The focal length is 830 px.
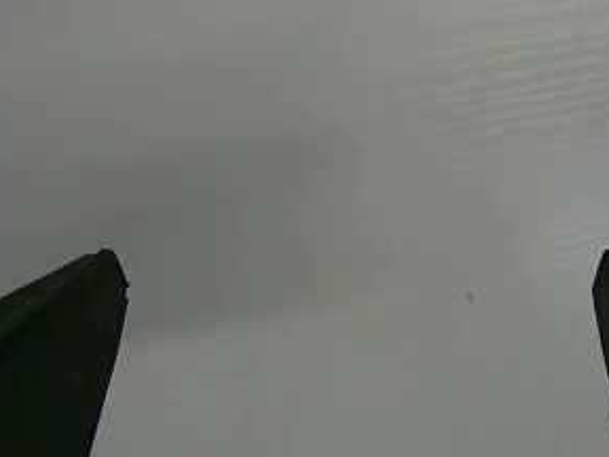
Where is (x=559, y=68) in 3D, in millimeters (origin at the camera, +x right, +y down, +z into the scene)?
(88, -55, 277)

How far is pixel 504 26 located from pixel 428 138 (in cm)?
4.6

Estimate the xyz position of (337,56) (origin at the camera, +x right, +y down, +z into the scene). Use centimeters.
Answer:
(1.1, -5.7, 27.3)

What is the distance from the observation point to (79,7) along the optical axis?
0.266 m

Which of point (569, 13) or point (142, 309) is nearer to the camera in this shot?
point (569, 13)

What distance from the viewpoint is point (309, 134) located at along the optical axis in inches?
11.10

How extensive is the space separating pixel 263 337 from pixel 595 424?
13.8cm

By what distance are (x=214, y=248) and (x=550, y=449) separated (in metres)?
0.157

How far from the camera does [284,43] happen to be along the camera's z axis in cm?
27.1

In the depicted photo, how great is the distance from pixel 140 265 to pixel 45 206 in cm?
3.7

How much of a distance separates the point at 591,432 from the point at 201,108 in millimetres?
198

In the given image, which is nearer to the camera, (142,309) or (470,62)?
(470,62)

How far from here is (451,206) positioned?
0.960 feet

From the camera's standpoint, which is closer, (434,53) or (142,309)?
(434,53)

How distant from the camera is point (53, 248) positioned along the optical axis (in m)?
0.292

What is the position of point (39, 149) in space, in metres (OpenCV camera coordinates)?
(-0.086, -0.027, 0.281)

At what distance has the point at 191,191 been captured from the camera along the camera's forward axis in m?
0.287

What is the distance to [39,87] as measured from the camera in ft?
0.898

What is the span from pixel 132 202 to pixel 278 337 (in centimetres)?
7.1

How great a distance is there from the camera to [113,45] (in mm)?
270

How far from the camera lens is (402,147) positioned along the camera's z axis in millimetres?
285
